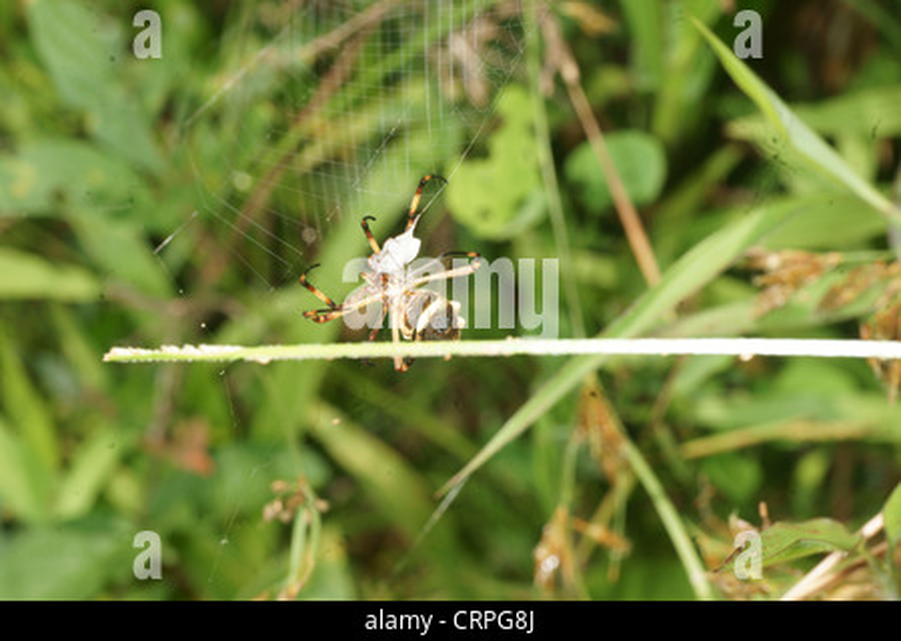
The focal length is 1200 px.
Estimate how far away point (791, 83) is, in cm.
33.0
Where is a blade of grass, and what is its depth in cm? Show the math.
Location: (641, 317)
Edges: (441, 489), (781, 205)
Size in the image = √((781 − 441)² + (489 − 205)²) = 443 px
Actual size ≈ 9.2 cm
Distance from the camera = focal length × actual size ÷ size in the image = 1200 × 9.2 ÷ 443 = 24.9 cm
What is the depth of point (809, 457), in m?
0.32
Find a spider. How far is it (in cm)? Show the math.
Location: (401, 287)
Edges: (305, 313), (479, 265)
Size in the image = √((479 − 305)² + (313 − 265)²) = 180 px
Actual size ≈ 3.5 cm
Distance from the camera = focal length × actual size ÷ size in the image = 1200 × 3.5 ÷ 180 = 23.3 cm
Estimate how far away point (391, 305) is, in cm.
23.0
